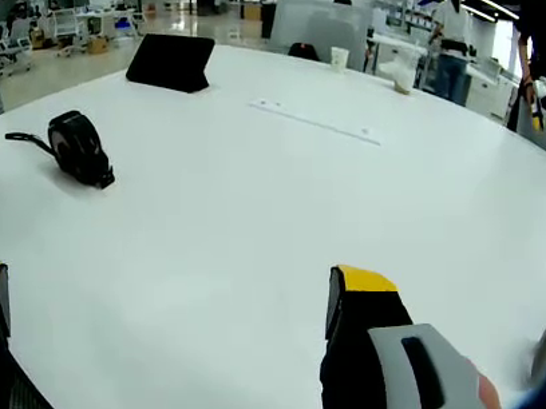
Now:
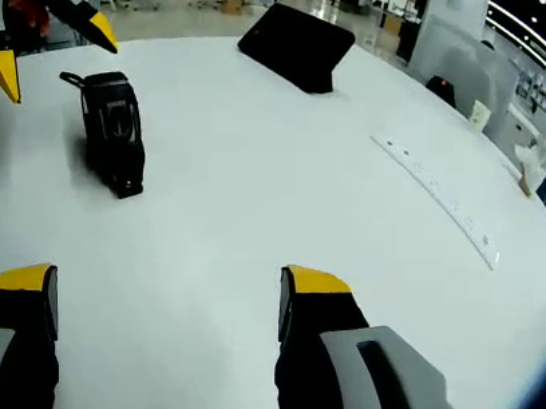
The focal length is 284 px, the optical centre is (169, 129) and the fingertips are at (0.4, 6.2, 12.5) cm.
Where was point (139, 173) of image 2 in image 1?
[109, 169]
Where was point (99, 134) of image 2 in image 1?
[76, 151]
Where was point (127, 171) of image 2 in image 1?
[102, 169]
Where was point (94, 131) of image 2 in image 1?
[69, 153]
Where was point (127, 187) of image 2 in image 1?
[106, 178]
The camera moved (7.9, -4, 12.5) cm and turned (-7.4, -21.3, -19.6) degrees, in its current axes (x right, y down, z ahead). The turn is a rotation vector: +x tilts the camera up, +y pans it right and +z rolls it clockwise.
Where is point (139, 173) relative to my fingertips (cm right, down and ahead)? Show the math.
Match in image 1: (109, 169)
Lens distortion: small
Corrected for the turn = (109, 169) rotated by (7.4, 21.3, 19.6) degrees = (210, 128)
Shift in x = 210 − 139 = 71 px
Pixels from centre = 210 − 169 = 41 px
Depth = (focal length × move right − pixels from centre × move ahead) ÷ shift = (284 × 7.9 − 41 × 12.5) ÷ 71 = (2243.6 − 512.5) ÷ 71 = 1731.1 ÷ 71 = 24.4 cm
Right of the camera = (x − centre x) × depth ÷ focal length = (139 − 169) × 24.4 ÷ 284 = -2.6 cm
Down from the camera = (y − centre y) × depth ÷ focal length = (173 − 129) × 24.4 ÷ 284 = 3.8 cm
Offset = (right, down, depth) − fingertips = (-2.6, 3.8, 24.4) − (0.4, 6.2, 12.5) = (-3.0, -2.4, 11.9) cm
Between the fingers? no
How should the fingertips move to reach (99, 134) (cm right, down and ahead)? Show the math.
Match in image 1: (76, 151)
Lens distortion: small
Corrected for the turn = (76, 151) rotated by (7.4, 21.3, 19.6) degrees = (187, 101)
Shift in x = 187 − 99 = 88 px
Pixels from centre = 187 − 169 = 18 px
Depth = (focal length × move right − pixels from centre × move ahead) ÷ shift = (284 × 7.9 − 18 × 12.5) ÷ 88 = (2243.6 − 225) ÷ 88 = 2018.6 ÷ 88 = 22.9 cm
Right of the camera = (x − centre x) × depth ÷ focal length = (99 − 169) × 22.9 ÷ 284 = -5.6 cm
Down from the camera = (y − centre y) × depth ÷ focal length = (134 − 129) × 22.9 ÷ 284 = 0.4 cm
Offset = (right, down, depth) − fingertips = (-5.6, 0.4, 22.9) − (0.4, 6.2, 12.5) = (-6.0, -5.8, 10.4) cm
Between the fingers? no
